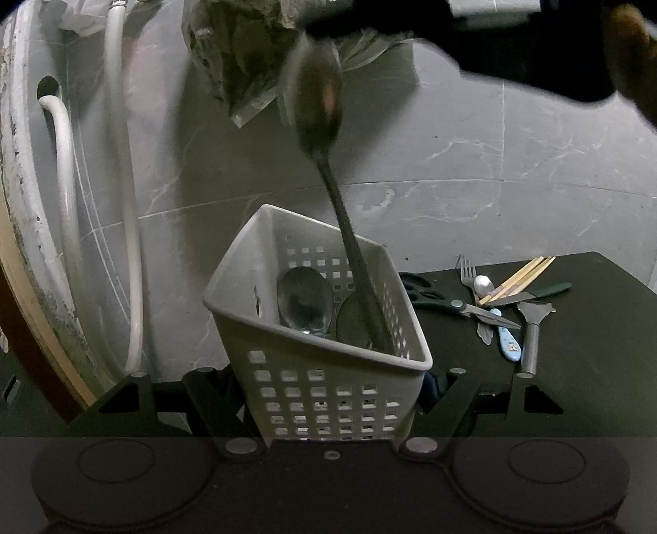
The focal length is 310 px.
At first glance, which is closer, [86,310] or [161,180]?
[86,310]

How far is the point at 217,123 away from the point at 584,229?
65.7cm

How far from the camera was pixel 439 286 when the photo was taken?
409mm

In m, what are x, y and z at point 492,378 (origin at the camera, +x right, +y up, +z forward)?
(0.157, -0.094, 0.258)

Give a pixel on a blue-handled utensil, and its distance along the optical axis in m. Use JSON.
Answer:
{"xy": [509, 343], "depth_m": 0.286}

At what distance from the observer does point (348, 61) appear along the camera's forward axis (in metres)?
0.22

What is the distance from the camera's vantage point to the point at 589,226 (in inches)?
17.68

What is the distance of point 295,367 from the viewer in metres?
0.10

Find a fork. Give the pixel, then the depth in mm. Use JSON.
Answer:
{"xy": [468, 275], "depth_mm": 421}

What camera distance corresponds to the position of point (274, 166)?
35.1 centimetres

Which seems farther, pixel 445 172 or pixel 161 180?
pixel 445 172

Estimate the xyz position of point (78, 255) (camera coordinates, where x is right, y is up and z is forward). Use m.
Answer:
(-0.207, 0.021, 0.189)

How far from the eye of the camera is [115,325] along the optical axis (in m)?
0.39

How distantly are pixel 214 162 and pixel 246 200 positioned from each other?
0.210ft

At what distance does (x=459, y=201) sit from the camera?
1.313 feet

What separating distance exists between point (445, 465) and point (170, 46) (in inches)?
17.18

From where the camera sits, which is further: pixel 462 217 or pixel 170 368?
pixel 170 368

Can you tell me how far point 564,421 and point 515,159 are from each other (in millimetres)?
443

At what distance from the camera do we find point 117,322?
0.39 metres

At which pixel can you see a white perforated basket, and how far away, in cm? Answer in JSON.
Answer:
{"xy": [312, 353], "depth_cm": 10.0}

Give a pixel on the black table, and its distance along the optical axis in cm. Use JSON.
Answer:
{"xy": [575, 370], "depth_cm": 24.2}
